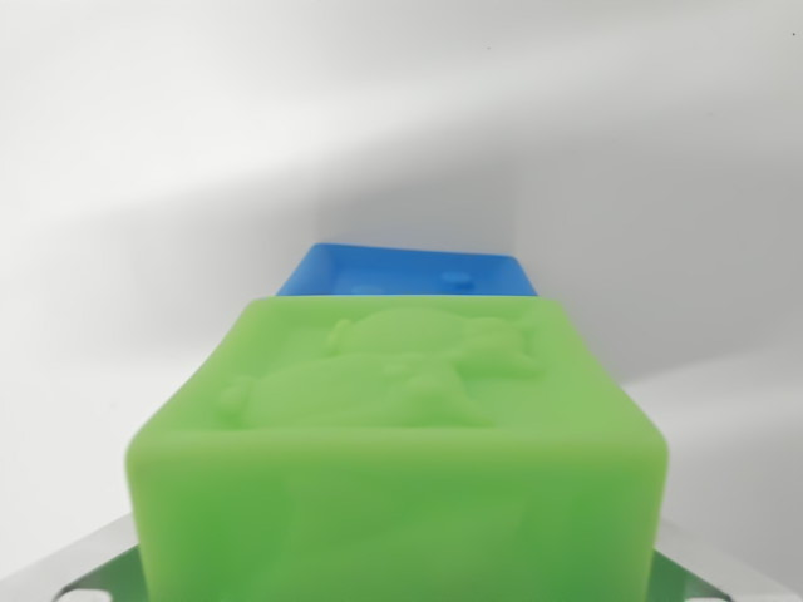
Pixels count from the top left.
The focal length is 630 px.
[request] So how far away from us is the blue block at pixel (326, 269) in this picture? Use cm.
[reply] Around 14.9 centimetres.
